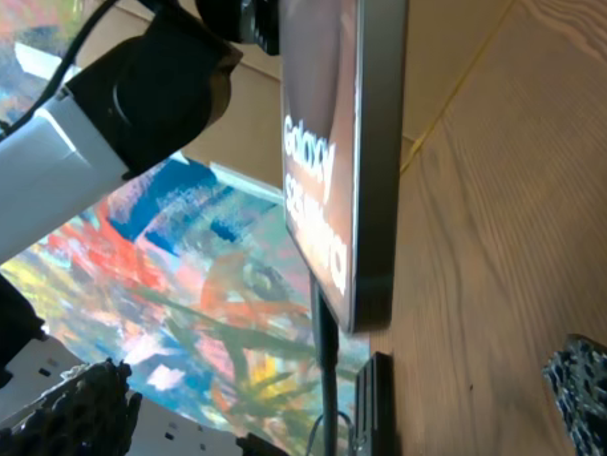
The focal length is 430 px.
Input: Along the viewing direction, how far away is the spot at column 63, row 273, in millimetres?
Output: From the lens, the spot at column 63, row 273 is about 1125 millimetres away.
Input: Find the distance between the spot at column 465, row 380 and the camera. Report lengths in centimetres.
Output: The depth of the spot at column 465, row 380 is 37.9 centimetres.
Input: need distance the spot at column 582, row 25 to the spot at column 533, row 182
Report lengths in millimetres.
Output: The spot at column 582, row 25 and the spot at column 533, row 182 sit about 168 millimetres from each other.
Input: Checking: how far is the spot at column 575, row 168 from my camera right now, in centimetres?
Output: The spot at column 575, row 168 appears at a camera distance of 34.1 centimetres.
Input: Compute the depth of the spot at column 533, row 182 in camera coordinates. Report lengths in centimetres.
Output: From the lens, the spot at column 533, row 182 is about 39.0 centimetres away.
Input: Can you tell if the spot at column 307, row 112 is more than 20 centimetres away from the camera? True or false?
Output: False.
